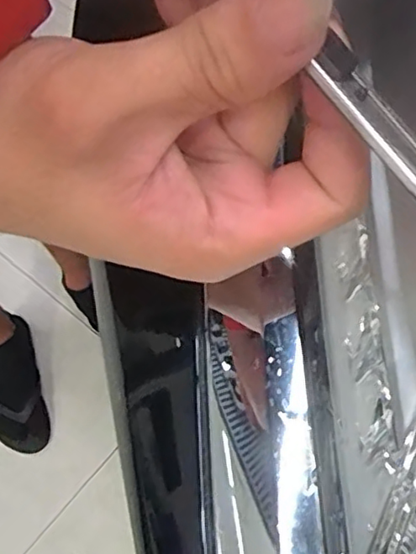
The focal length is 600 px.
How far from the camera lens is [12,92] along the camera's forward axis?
5.97 inches

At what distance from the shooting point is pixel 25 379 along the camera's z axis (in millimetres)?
1173

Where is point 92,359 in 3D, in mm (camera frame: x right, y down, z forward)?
(-232, 168, 1187)

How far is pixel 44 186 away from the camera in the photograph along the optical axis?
0.17 m

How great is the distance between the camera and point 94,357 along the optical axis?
1190 millimetres

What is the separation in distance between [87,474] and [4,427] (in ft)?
0.65

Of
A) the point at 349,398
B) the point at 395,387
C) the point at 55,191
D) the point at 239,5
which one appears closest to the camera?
the point at 239,5

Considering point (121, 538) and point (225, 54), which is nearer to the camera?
point (225, 54)

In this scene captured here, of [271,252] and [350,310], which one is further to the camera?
[350,310]

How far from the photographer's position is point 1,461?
1.11 meters

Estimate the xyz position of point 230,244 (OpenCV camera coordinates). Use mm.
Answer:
(6, -9, 171)

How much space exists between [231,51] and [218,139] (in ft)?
0.12

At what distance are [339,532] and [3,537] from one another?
38.69 inches

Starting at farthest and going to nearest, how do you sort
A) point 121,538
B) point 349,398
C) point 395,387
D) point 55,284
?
point 55,284, point 121,538, point 349,398, point 395,387

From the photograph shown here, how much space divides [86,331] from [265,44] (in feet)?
3.65

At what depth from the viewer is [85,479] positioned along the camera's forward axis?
1.07 metres

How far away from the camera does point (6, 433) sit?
1.13 meters

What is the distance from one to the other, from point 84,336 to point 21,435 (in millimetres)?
229

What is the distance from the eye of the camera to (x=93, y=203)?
16.4 cm

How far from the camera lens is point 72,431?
1.12m

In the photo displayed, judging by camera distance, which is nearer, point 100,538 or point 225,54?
point 225,54

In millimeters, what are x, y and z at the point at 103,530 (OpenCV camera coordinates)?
(-196, 478, 1081)

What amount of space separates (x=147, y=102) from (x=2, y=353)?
1.13 m
